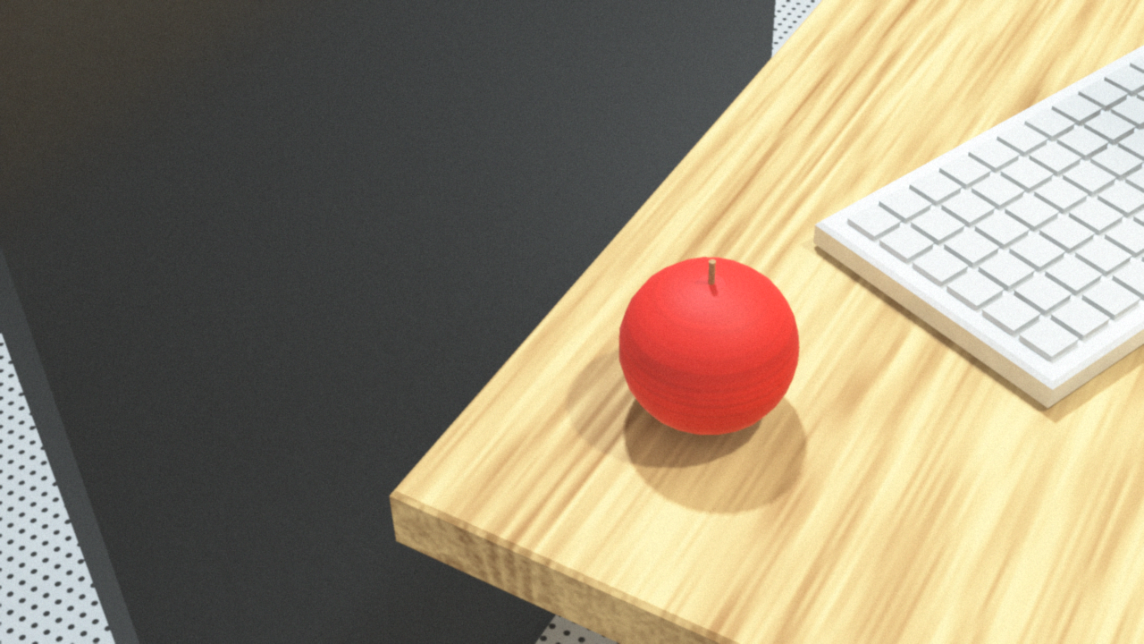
How far does the camera sit from the spot at pixel [1084, 22]?
Options: 814mm | 291mm | 174mm | 487mm
Answer:
814mm
How much distance separates the camera from the spot at pixel [1060, 26]?
Options: 813mm | 1400mm | 2412mm | 4156mm
Answer:
813mm
quick q: the spot at pixel [459, 297] farther from cam than the spot at pixel [488, 526]?
Options: Yes | No
Answer:
Yes
distance from the spot at pixel [459, 297] to the spot at pixel [1084, 22]?
Options: 203mm | 389mm
Answer:
389mm
